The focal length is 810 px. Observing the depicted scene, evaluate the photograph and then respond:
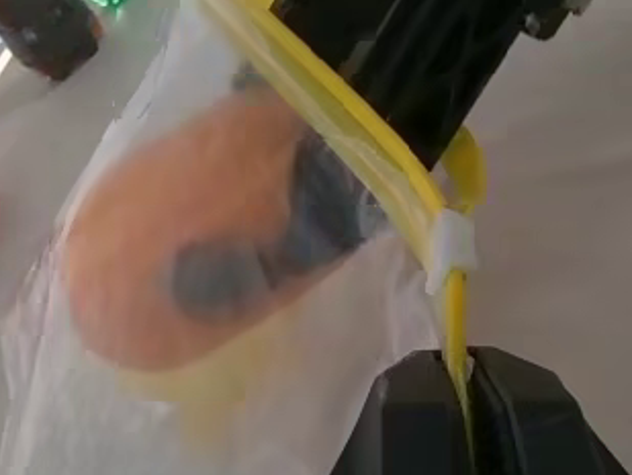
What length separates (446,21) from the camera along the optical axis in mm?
154

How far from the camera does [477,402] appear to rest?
0.08 m

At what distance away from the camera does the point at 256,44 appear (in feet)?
0.49

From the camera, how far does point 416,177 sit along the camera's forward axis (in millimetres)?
119

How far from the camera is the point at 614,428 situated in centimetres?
15.7

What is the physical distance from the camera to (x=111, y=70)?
21.16 inches

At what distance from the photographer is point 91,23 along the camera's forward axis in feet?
1.93

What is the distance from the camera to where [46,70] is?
584mm
